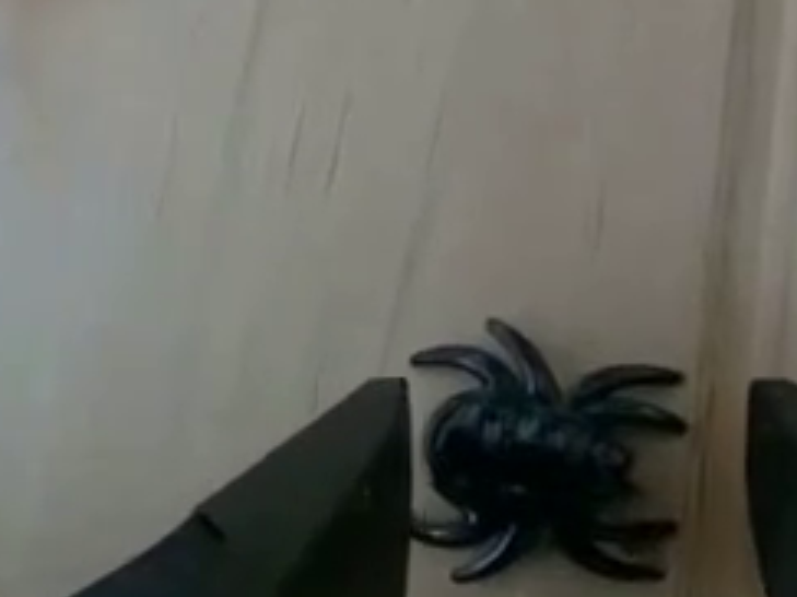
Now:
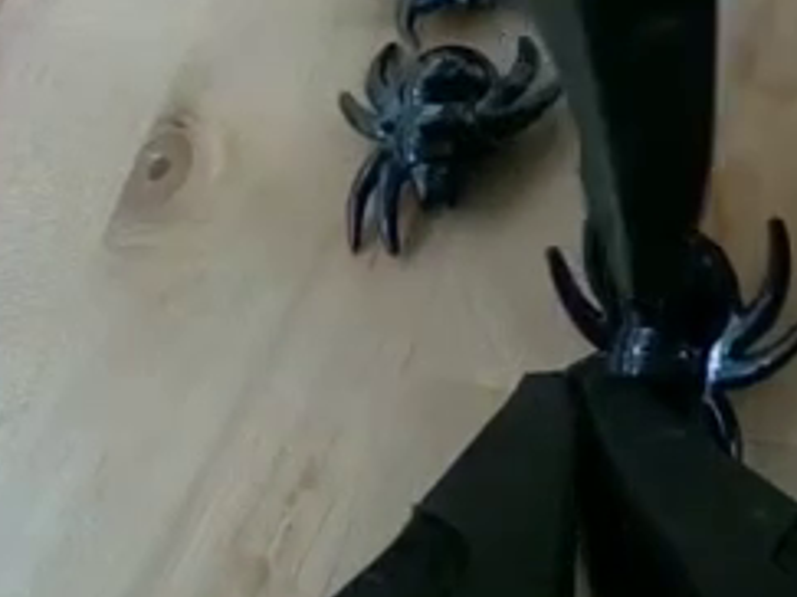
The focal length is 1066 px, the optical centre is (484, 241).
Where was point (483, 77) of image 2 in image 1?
moved
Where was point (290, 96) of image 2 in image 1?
out of view
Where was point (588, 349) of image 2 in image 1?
moved
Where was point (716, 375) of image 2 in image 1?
moved
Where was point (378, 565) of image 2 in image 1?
on the gripper
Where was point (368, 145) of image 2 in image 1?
out of view
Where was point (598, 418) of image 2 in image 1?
on the gripper
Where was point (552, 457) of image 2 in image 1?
on the gripper
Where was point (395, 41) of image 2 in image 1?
out of view
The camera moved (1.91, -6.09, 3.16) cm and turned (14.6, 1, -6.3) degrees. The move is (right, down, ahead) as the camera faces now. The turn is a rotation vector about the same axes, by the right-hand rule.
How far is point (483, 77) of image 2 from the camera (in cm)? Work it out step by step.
Match in image 1: it moved, so can't triangulate
Depth by eye ≈ 12.8 cm
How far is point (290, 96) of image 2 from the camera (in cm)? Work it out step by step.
Match in image 1: out of view, so can't triangulate
Depth by eye ≈ 13.5 cm
